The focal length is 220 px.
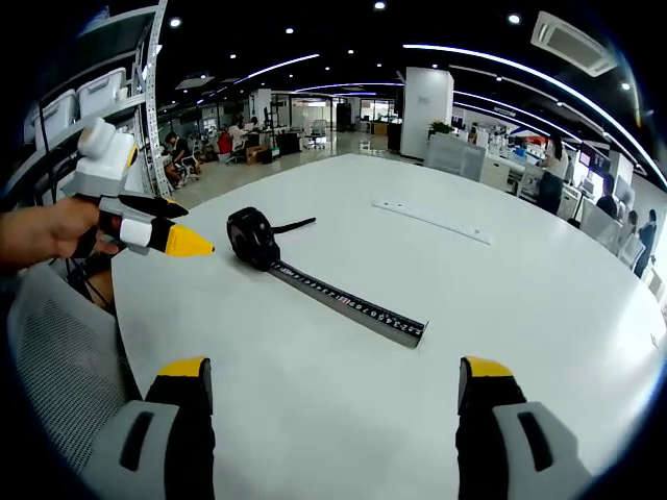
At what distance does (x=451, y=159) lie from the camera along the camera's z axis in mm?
1352

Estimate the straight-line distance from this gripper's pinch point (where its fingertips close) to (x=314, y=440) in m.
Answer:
0.10

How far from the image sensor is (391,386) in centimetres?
18.3

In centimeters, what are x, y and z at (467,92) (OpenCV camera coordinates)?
(351.9, -448.0, 389.3)

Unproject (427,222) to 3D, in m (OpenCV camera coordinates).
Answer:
(0.202, -0.079, 0.459)

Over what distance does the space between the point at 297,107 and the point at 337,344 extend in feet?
21.43

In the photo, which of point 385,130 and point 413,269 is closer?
point 413,269

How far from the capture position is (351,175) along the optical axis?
2.443ft

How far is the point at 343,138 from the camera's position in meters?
5.40

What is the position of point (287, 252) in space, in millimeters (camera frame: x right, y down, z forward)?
(-84, -8, 362)

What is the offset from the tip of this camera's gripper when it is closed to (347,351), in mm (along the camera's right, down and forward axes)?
(7, 37, 92)

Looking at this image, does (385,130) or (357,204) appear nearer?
(357,204)

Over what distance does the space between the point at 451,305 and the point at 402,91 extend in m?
6.32

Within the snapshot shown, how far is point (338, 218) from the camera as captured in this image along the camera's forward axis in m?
0.46

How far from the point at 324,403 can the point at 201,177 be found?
480.2 centimetres

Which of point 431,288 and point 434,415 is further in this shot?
point 431,288

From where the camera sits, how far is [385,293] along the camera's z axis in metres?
0.29

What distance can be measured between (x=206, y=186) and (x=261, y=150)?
1.61 m

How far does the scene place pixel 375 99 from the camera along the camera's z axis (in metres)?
5.00

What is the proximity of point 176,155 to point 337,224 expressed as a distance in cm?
448.3

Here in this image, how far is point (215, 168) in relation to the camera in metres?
4.19

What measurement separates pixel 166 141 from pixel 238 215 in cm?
457.2

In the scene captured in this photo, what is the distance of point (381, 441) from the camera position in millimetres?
138

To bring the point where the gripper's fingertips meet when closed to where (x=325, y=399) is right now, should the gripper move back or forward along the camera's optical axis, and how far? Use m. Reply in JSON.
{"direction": "forward", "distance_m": 0.048}

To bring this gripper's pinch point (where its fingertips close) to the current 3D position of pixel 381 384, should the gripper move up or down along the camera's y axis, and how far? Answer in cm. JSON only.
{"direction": "down", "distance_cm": 6.2}

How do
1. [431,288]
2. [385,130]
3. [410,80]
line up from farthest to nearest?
[385,130], [410,80], [431,288]

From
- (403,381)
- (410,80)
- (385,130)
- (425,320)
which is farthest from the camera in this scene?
(385,130)
